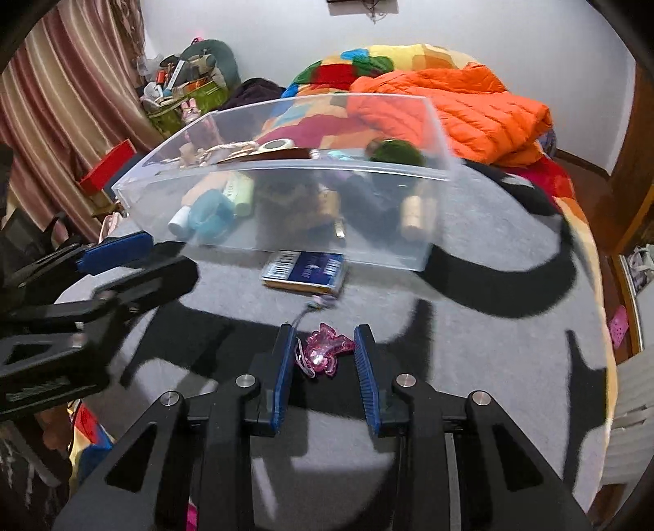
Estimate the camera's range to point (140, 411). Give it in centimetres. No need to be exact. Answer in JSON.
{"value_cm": 11}
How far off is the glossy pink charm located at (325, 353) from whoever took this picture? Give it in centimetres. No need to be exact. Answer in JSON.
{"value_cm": 12}
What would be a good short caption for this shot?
Gripper reaching for a pink star charm
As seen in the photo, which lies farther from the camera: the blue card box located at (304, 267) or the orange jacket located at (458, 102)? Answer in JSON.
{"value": "orange jacket"}
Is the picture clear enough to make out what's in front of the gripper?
Yes, the area in front of the gripper is reasonably sharp and well lit.
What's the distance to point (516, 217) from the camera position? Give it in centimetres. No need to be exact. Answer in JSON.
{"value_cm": 16}
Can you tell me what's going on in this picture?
A black gripper with blue-tipped jaws is positioned around a shiny pink star-shaped trinket on a gray and black patterned cloth, with a small box and a clear plastic bin of odds and ends behind it.
